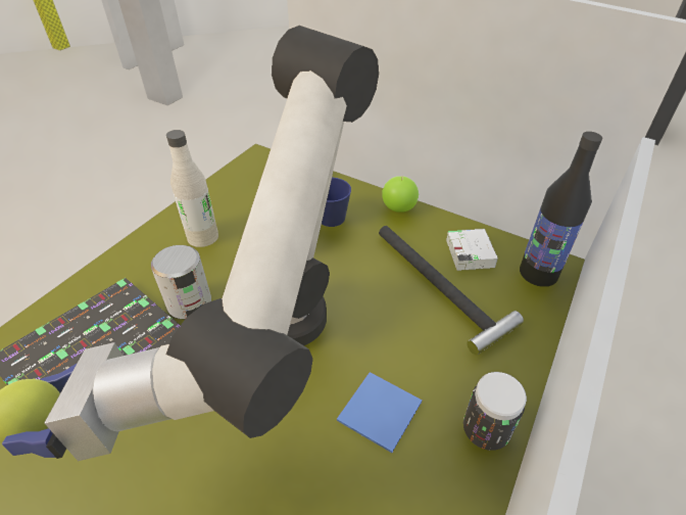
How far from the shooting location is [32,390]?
49.3 centimetres

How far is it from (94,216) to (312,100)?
180.5 centimetres

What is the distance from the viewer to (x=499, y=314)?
863 millimetres

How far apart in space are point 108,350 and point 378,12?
35.79 inches

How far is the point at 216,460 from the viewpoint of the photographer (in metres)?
0.686

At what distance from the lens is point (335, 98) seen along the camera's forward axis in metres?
0.597

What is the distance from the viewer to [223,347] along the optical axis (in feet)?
1.490

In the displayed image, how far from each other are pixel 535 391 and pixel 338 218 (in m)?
0.503

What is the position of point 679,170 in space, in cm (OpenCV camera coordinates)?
(170.7, -44.4, 236.8)

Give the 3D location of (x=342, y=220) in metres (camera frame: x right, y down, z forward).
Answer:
(0.000, -0.078, 1.033)

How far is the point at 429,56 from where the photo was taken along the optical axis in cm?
108.4

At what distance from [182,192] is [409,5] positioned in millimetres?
615

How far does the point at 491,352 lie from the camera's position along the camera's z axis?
0.805 metres

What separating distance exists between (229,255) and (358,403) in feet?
1.327

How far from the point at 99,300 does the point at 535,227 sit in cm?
76.5

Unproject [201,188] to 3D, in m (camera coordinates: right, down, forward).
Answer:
(-0.253, -0.124, 0.911)

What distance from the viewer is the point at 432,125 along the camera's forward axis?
1185 mm

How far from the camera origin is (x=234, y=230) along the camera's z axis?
1.027m
